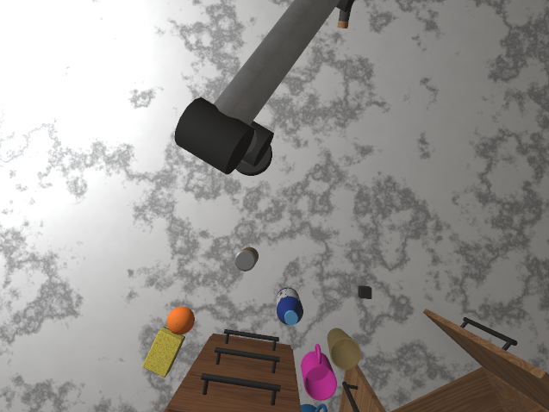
In camera coordinates, the surface at (x=228, y=269) has a depth of 91 cm.
The scene depth at the bottle @ (x=289, y=307) is 74 cm.
From the viewpoint of this photo, the surface at (x=262, y=360) is 76 cm away.
In the real scene, the mug @ (x=318, y=377) and the surface at (x=450, y=350) are separated by 38 cm, point to point.
In this image, the depth of the can @ (x=246, y=259) is roughly 78 cm.
The distance separating the bottle @ (x=289, y=307) and the can @ (x=246, y=259) is roughly 15 cm.
The camera is separated from the mug @ (x=318, y=377) by 89 cm.
